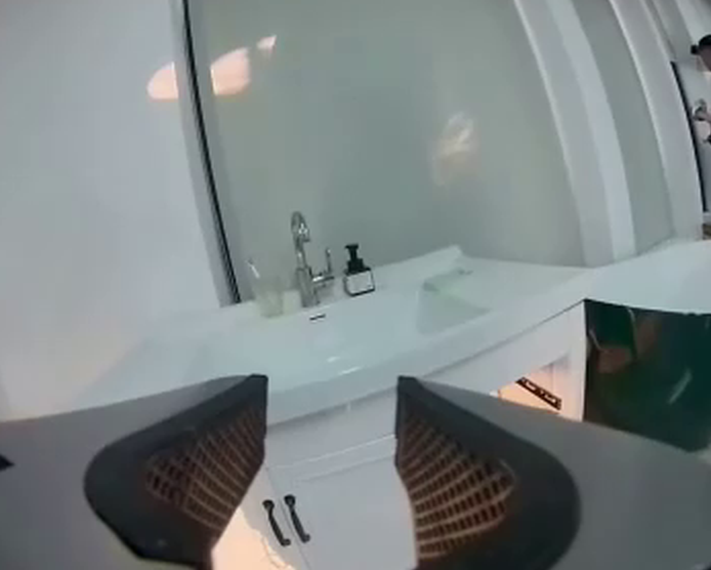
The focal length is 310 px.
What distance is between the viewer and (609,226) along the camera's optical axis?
1.172 metres

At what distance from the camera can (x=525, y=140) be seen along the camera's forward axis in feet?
3.909

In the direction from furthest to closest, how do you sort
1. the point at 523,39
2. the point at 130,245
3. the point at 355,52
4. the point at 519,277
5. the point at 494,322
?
the point at 523,39 > the point at 355,52 > the point at 130,245 > the point at 519,277 > the point at 494,322

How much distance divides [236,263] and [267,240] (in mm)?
128

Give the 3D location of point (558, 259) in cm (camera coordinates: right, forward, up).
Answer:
(94.3, 131.1, 9.1)

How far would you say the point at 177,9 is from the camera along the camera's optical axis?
720 mm

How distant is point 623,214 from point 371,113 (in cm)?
124.6

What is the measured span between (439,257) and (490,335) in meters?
0.511

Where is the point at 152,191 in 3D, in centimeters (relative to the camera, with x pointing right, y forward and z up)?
(-58.0, 75.0, 24.9)

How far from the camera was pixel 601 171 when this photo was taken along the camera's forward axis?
112.0cm

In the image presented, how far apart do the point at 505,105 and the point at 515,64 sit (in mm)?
255

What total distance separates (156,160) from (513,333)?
0.973 meters

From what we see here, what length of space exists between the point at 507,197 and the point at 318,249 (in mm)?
815

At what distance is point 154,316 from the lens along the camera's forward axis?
2.631 ft

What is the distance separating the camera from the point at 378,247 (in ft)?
3.576

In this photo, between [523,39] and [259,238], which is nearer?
[259,238]

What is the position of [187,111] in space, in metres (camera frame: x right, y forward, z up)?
(-0.527, 0.785, 0.527)

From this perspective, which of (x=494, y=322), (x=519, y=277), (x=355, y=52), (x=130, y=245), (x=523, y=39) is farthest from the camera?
(x=523, y=39)

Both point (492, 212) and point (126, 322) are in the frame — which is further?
point (492, 212)

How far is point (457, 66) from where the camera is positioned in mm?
1069

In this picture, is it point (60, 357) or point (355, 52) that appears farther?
point (355, 52)

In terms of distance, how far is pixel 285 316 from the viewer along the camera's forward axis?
31.48 inches

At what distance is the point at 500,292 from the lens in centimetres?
63.0
